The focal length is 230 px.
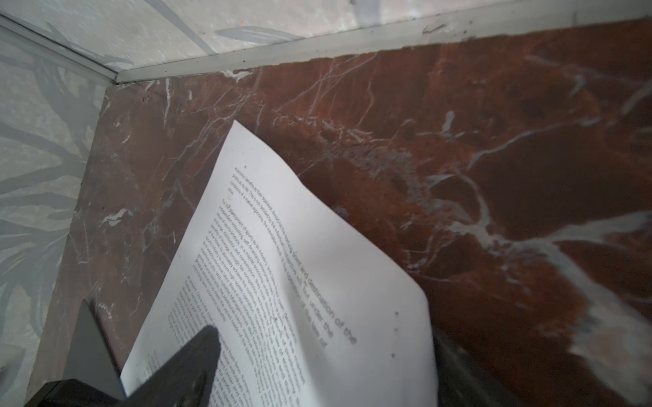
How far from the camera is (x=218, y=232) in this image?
183 mm

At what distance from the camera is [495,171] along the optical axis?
0.091 m

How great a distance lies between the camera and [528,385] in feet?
0.253

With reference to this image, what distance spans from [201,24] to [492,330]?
31.2cm

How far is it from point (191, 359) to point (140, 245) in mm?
246

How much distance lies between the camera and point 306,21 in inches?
6.87

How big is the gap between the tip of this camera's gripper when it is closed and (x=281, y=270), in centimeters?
5.1

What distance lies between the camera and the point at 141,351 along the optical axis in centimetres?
22.5

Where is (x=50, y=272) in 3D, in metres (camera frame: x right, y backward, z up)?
(-0.584, -0.499, -0.137)

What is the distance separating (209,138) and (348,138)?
0.145 metres

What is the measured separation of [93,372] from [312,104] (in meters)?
0.394

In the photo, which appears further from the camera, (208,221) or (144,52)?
(144,52)

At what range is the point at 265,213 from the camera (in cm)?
15.5

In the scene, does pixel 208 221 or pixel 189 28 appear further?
pixel 189 28

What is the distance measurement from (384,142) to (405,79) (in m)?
0.032

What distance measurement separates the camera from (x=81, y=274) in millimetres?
368

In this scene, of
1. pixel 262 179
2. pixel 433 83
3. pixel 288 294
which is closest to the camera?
pixel 433 83

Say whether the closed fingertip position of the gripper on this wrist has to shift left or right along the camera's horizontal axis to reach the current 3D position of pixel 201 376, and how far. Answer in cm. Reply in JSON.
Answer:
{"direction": "left", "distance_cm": 4.0}

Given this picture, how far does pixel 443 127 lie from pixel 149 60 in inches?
17.82

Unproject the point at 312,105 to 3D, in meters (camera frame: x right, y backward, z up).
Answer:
(-0.004, -0.148, 0.061)

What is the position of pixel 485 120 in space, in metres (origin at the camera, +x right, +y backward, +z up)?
(0.070, -0.095, 0.033)

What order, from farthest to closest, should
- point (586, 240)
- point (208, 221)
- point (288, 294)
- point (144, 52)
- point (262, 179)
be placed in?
point (144, 52) > point (208, 221) > point (262, 179) > point (288, 294) > point (586, 240)

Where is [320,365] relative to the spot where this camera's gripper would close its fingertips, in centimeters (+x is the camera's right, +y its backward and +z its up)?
(0.2, -1.9, -2.4)

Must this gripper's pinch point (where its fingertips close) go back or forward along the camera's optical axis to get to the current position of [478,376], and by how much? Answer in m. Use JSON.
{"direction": "back", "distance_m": 0.030}

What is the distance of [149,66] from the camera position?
14.38 inches

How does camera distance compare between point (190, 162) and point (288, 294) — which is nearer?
point (288, 294)

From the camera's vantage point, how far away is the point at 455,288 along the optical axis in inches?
3.63
